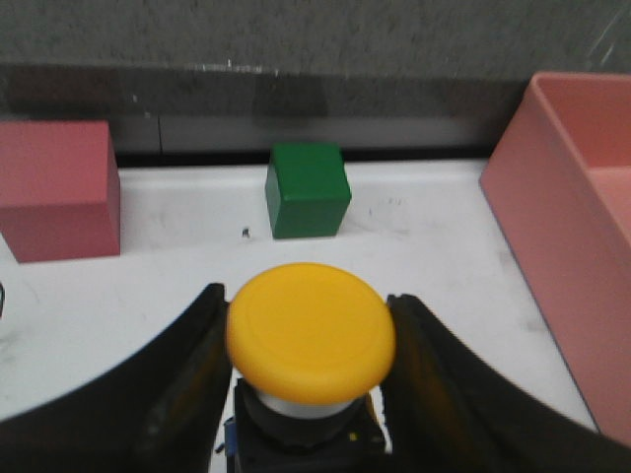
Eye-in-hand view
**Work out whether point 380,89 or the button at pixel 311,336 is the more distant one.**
point 380,89

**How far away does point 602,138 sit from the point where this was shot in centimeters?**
42.2 cm

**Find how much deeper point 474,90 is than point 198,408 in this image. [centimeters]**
27.1 cm

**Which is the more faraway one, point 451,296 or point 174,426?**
point 451,296

